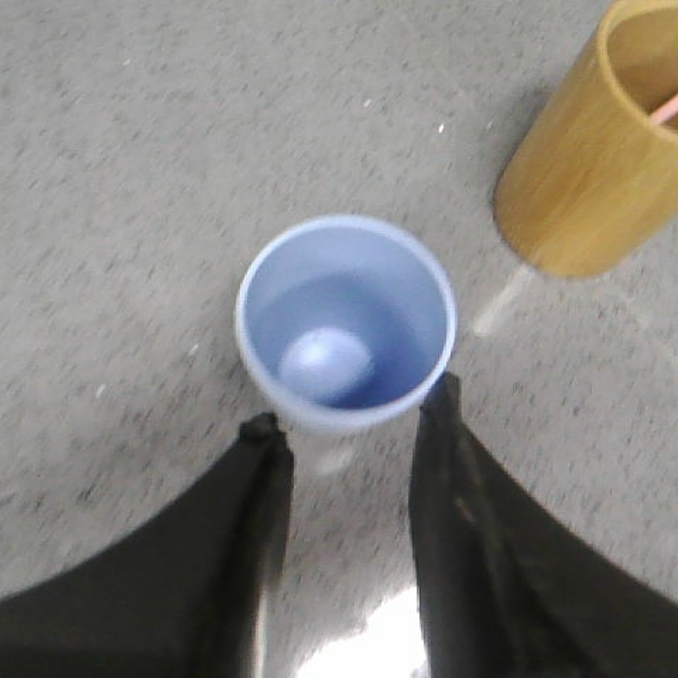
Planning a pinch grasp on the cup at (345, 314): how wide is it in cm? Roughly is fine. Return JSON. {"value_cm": 8}
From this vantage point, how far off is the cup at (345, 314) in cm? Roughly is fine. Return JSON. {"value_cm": 33}
